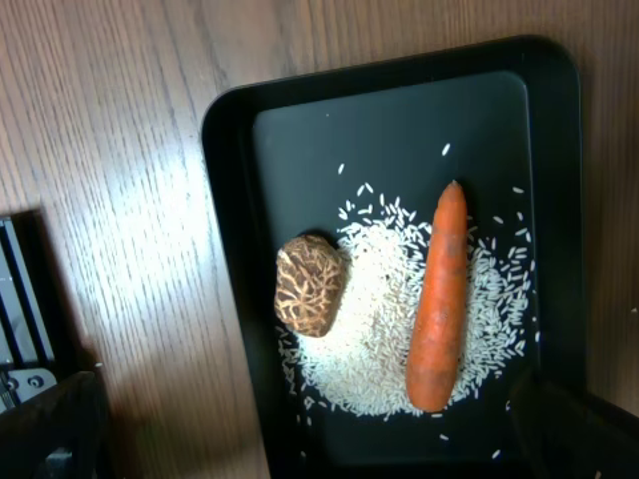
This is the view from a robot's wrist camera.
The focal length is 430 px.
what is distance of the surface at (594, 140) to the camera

Close to 240 millimeters.

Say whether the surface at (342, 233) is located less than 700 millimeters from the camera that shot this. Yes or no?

yes

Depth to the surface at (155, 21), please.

I'd estimate 254 millimeters.

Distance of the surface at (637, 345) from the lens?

About 265 millimeters from the camera.

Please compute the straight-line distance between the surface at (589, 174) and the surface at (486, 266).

Just about 75 millimeters.

